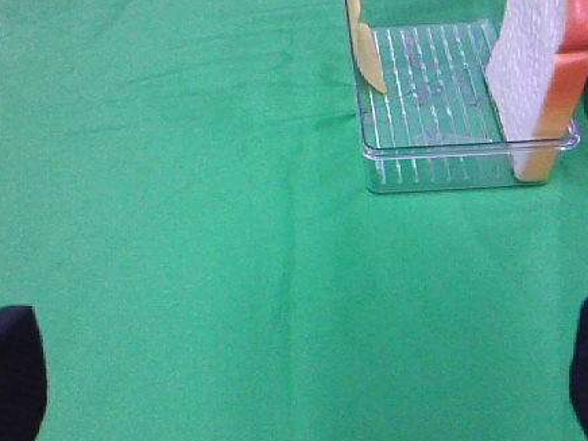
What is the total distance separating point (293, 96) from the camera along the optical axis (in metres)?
0.50

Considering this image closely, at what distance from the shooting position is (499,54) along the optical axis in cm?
46.0

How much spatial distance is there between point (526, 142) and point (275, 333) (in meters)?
0.19

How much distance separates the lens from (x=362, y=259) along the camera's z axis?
41.6cm

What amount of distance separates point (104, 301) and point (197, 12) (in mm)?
278

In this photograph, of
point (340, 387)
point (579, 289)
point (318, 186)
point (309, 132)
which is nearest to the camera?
point (340, 387)

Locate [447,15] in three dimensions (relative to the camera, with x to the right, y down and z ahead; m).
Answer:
(0.128, -0.171, 0.545)

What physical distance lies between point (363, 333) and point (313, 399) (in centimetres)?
4.7

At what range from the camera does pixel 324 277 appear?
41.0 centimetres

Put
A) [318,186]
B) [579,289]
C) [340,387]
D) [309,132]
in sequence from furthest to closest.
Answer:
[309,132]
[318,186]
[579,289]
[340,387]

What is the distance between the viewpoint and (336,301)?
1.312 feet

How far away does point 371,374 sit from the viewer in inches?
14.70

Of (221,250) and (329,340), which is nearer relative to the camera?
(329,340)

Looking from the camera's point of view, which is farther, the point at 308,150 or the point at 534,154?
the point at 308,150

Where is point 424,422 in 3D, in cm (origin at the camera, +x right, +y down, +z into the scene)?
(6.8, 10.5, 35.7)

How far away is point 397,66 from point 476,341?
9.14 inches

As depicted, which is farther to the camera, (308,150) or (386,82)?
(386,82)

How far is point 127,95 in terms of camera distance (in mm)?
511

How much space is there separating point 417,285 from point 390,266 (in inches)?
0.79

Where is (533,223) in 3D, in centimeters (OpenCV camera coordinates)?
(15.3, 0.2, 42.5)

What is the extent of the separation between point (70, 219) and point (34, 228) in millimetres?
23

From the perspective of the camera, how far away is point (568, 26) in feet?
1.13

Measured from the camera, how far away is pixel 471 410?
1.178 feet
